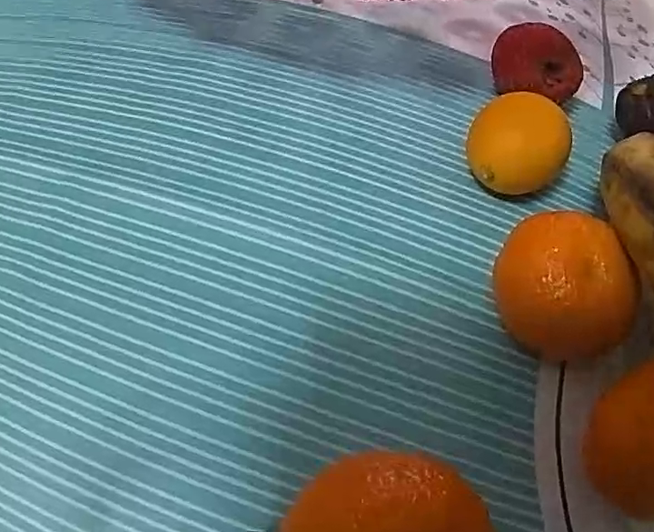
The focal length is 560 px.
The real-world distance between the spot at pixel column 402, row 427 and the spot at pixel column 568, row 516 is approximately 0.048 m.
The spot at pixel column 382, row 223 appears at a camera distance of 0.160 m.
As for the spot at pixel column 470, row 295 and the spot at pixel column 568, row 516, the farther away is the spot at pixel column 470, row 295.
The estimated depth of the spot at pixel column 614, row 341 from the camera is 0.123 m.
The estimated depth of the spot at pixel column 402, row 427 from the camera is 0.130 m.
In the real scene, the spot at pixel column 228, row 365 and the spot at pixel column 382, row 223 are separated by 0.059 m, point to point.
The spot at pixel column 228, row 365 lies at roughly 0.136 m from the camera.
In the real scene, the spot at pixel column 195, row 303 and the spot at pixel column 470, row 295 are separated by 0.074 m, point to point.
